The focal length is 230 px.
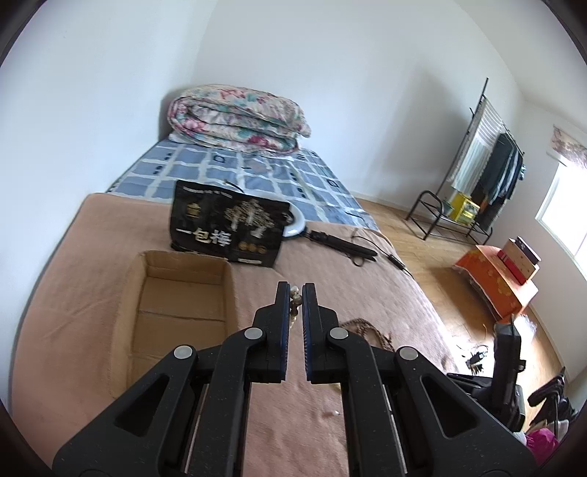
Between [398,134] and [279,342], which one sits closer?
[279,342]

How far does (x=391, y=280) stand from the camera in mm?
596

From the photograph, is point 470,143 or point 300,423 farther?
point 470,143

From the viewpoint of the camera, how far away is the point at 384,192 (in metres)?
2.078

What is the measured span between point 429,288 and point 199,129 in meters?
1.593

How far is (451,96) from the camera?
1.516 m

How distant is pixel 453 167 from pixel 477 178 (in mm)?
437

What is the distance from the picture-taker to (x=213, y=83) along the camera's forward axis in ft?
3.975

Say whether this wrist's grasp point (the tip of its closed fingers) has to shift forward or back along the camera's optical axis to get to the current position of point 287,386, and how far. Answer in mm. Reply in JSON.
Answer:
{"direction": "forward", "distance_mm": 155}

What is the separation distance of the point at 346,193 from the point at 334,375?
1081 mm

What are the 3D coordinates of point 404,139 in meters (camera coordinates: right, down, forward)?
(1.000, -0.832, 1.763)

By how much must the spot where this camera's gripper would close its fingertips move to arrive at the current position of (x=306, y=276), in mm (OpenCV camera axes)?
(29, 68, 378)

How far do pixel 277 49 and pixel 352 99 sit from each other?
2.211 feet

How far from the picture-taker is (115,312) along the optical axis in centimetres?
26.7

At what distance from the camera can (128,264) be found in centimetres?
35.1

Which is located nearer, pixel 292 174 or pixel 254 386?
pixel 254 386

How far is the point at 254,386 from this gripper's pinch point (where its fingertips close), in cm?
24.4

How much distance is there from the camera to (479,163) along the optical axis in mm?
1565

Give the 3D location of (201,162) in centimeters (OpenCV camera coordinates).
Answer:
(-38.5, -28.5, 85.1)

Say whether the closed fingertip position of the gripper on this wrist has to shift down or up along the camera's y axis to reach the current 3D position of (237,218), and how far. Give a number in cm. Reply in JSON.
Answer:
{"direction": "up", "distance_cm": 6.0}

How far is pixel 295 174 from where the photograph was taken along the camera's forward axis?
1.074 metres

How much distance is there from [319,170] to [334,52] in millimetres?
939

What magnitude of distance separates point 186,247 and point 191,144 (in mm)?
799

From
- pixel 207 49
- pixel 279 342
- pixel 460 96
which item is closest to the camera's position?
pixel 279 342

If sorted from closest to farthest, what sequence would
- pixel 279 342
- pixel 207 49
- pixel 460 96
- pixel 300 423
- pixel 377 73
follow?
pixel 279 342, pixel 300 423, pixel 207 49, pixel 377 73, pixel 460 96

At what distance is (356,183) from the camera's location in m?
1.960

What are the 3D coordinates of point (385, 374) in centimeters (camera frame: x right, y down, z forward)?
(3.2, 5.0, 6.3)
